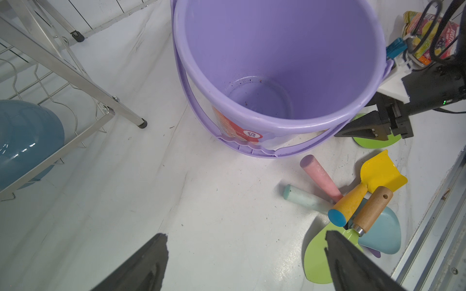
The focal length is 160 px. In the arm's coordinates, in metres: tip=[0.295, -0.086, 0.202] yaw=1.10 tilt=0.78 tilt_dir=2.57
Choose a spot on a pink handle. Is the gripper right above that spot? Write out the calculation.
Pink handle: at (309, 164)
Going straight down, the gripper lands at: (230, 214)
Offset right in the picture ≈ 0.117 m
Offset up in the picture ≈ 0.070 m
Picture right, in the arm's axes = (cos(yaw), sin(yaw)) = (cos(1.10), sin(1.10)) = (0.454, 0.891)
Picture up, in the arm's axes = (-sin(yaw), cos(yaw)) = (-0.891, 0.454)
Move = offset right × picture right + offset up × picture up = 0.117 × (0.454, 0.891) + 0.070 × (-0.891, 0.454) = (-0.009, 0.136) m
Target = tip + move = (0.295, -0.086) + (-0.009, 0.136) = (0.286, 0.050) m
Length of the move = √((-0.009)² + 0.136²) = 0.136 m
Lined up (within 0.02 m)? 0.136 ≥ 0.02, so no
